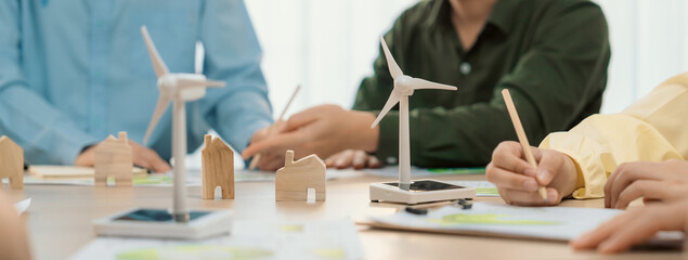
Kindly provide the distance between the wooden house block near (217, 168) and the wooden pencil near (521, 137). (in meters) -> Approximately 0.377 m.
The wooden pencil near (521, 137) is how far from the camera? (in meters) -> Approximately 0.989 m.
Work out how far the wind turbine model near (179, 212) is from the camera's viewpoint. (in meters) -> Approximately 0.836 m.
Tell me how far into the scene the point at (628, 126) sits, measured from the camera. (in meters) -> Approximately 1.217 m.
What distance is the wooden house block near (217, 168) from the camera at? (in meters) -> Approximately 1.099 m.
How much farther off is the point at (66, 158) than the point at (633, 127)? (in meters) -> Approximately 0.416 m.
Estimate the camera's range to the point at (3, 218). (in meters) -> Approximately 0.724 m.
